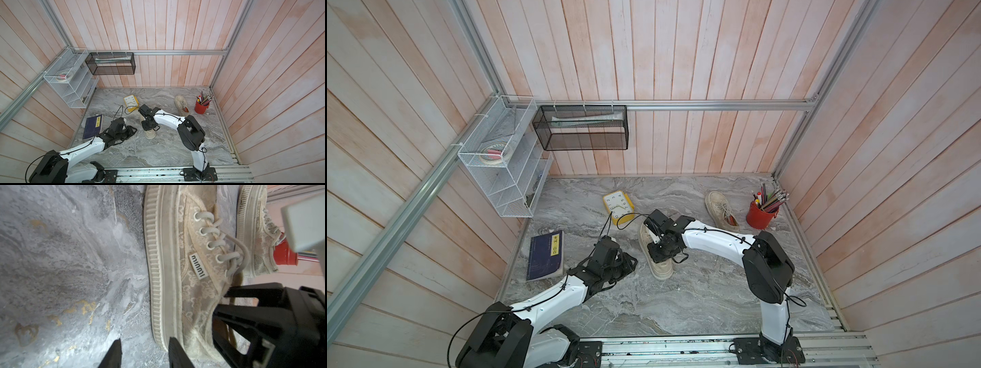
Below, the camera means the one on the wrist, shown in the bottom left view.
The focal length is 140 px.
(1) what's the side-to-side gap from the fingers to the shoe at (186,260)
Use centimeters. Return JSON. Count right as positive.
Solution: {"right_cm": 4.1}
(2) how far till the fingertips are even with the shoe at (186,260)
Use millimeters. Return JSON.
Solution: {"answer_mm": 63}
